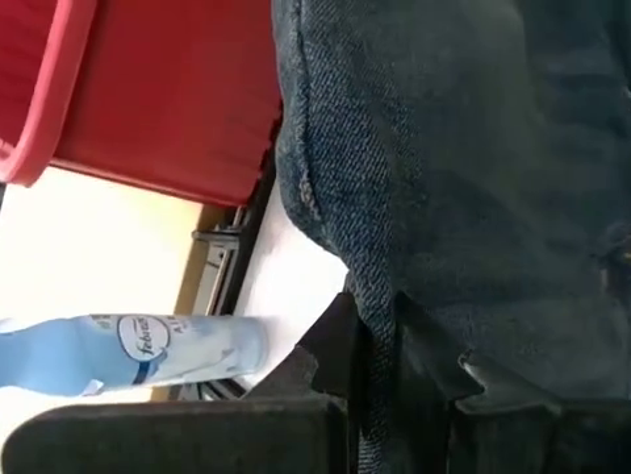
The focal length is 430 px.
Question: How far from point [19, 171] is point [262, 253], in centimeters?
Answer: approx. 21.1 cm

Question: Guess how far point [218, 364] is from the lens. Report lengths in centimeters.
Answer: approx. 37.4 cm

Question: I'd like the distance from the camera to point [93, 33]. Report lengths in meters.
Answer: approx. 0.300 m

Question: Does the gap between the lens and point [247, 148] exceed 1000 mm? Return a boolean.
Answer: false

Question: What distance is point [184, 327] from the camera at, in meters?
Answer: approx. 0.362 m

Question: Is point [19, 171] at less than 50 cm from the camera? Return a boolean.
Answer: true

